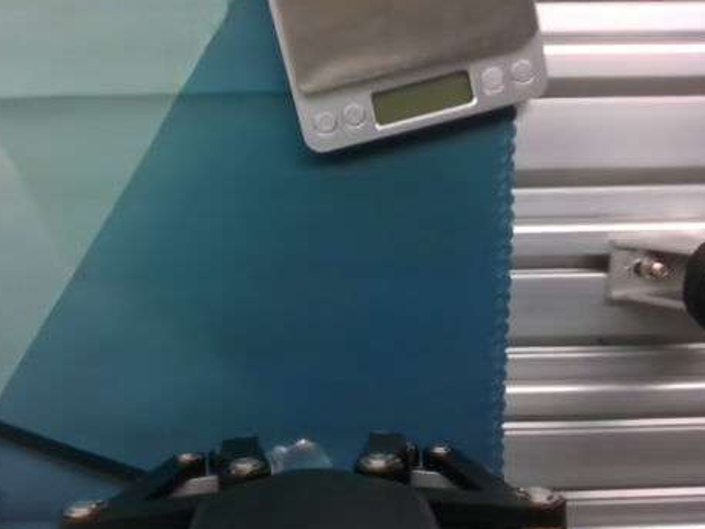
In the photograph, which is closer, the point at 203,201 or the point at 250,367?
the point at 203,201

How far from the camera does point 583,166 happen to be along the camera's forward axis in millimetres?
317

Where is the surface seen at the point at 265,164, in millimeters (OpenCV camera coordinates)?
(-38, -44, 305)

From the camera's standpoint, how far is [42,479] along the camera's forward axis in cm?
33.5

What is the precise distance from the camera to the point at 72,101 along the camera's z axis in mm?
292

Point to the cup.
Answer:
(296, 448)

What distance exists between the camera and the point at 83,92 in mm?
292

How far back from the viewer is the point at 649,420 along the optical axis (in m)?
0.351

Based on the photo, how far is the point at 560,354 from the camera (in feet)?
1.113

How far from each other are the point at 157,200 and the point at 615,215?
0.209m

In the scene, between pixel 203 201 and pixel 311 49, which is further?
pixel 203 201

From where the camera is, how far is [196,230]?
0.310 metres

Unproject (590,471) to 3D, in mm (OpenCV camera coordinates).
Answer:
(119, 104, 355)

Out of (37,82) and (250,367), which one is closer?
(37,82)

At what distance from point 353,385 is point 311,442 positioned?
0.036 meters

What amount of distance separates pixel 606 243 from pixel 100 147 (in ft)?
0.763

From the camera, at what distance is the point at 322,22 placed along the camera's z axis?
0.279m

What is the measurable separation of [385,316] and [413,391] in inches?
1.61
